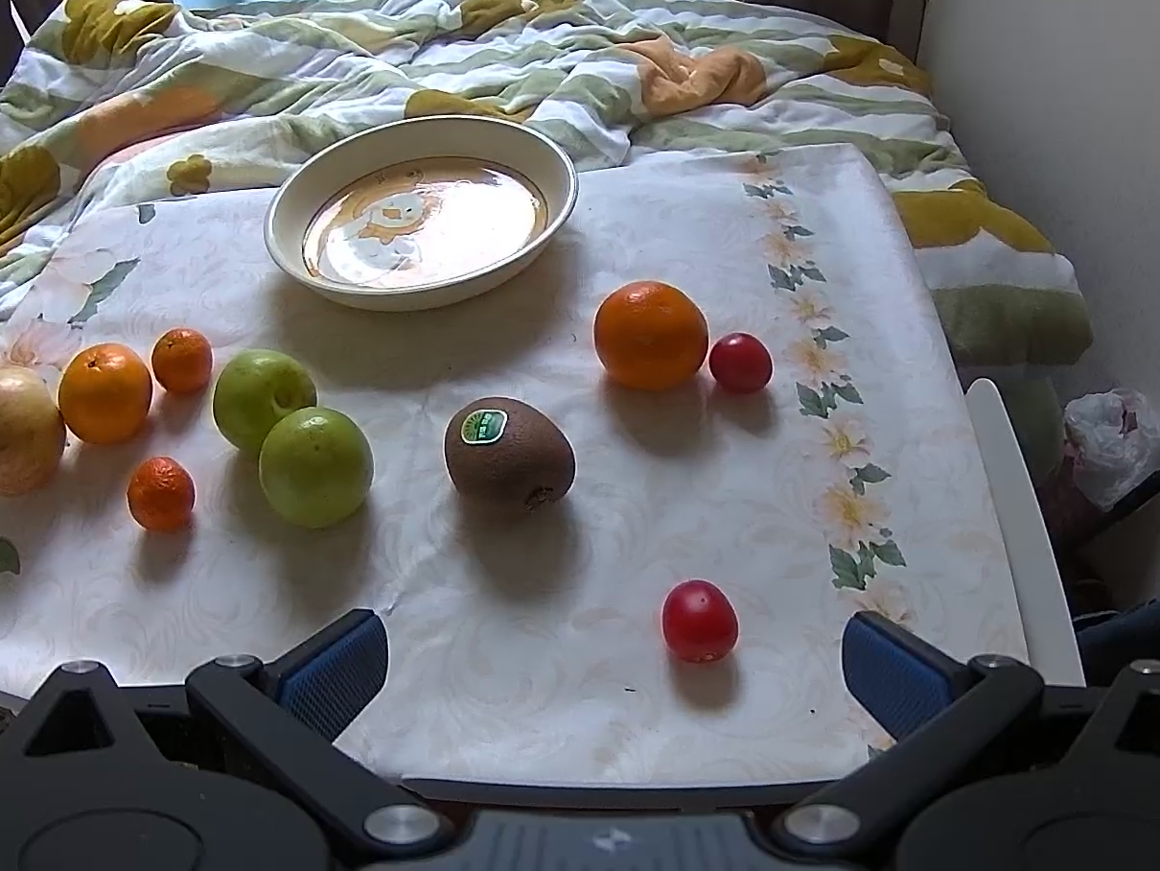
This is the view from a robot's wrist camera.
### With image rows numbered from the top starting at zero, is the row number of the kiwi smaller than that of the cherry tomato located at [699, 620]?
yes

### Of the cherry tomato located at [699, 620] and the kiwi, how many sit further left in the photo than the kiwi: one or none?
none

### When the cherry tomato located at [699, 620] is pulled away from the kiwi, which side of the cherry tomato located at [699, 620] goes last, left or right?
left

